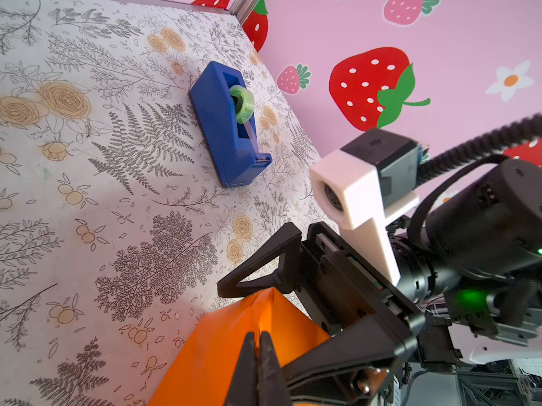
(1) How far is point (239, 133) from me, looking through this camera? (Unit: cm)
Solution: 33.1cm.
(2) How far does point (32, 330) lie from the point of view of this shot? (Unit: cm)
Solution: 15.2cm.
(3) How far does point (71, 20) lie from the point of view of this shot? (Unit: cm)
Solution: 25.7cm.
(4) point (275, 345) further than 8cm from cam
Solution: Yes.
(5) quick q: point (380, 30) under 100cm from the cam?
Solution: Yes.
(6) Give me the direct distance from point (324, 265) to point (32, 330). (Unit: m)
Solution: 0.218m.
